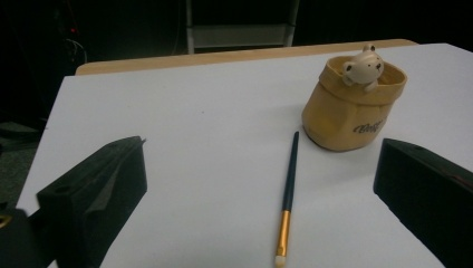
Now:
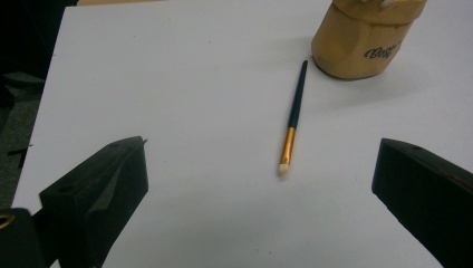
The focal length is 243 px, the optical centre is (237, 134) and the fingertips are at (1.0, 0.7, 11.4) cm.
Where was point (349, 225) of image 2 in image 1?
out of view
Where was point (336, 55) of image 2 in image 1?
[326, 129]
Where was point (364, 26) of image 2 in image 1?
[350, 106]
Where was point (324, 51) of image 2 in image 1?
[314, 125]
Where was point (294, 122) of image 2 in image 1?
[288, 204]
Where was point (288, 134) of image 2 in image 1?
[283, 219]
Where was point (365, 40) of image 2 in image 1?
[353, 118]
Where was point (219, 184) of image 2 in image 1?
out of view
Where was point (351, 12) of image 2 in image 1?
[338, 93]
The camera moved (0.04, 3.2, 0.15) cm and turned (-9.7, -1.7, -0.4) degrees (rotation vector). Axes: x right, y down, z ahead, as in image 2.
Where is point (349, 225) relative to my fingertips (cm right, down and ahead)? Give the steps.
Match in image 1: out of view, so can't triangulate
Depth by eye ≈ 15.1 cm
Right of the camera = (x - centre x) · depth / focal length = (349 - 237) · 15.1 / 243 = 7.0 cm
Down from the camera = (y - centre y) · depth / focal length = (225 - 134) · 15.1 / 243 = 5.7 cm
Offset = (right, down, depth) - fingertips = (7.0, 5.7, 15.1) - (1.0, 0.7, 11.4) = (6.0, 5.0, 3.7) cm
Is that point where the fingertips would close? no
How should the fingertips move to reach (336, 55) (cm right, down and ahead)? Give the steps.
Match in image 1: (326, 129)
Lens distortion: small
Corrected for the turn = (326, 129) rotated by (9.7, 1.7, 0.4) degrees = (336, 88)
Disparity in y = 88 - 55 = 33 px
Pixels from centre = 88 - 134 = -46 px
Depth = (focal length · move down - pixels from centre · move ahead) / disparity = (243 · 3.2 - (-46) · 0.15) / 33 = (777.6 - (-6.9)) / 33 = 784.5 / 33 = 23.8 cm
Right of the camera = (x - centre x) · depth / focal length = (336 - 237) · 23.8 / 243 = 9.7 cm
Down from the camera = (y - centre y) · depth / focal length = (55 - 134) · 23.8 / 243 = -7.7 cm
Offset = (right, down, depth) - fingertips = (9.7, -7.7, 23.8) - (1.0, 0.7, 11.4) = (8.7, -8.4, 12.4) cm
Is that point where the fingertips would close? no
